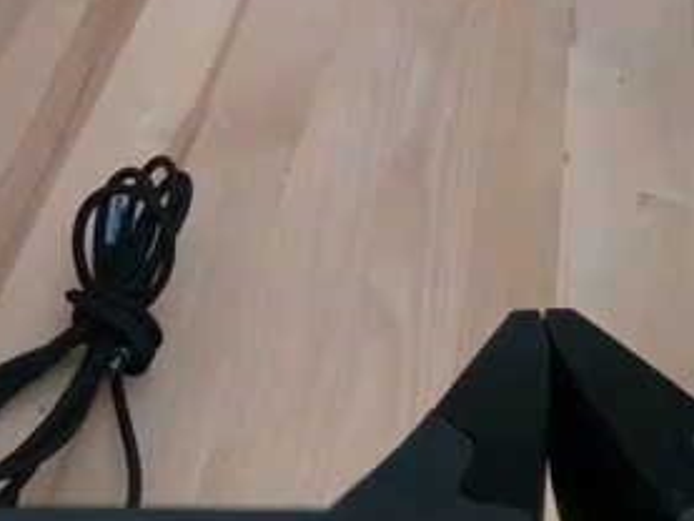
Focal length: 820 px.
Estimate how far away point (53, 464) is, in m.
0.287
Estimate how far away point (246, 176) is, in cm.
37.5
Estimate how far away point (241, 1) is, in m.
0.428
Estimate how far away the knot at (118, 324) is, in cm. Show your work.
True size ≈ 3.5 cm
Edge pixels: (82, 291), (154, 357)
Size in pixels = √((154 − 82)² + (357 − 291)²) = 98 px
Distance = focal length × true size ÷ size in pixels = 820 × 3.5 ÷ 98 = 29.3 cm
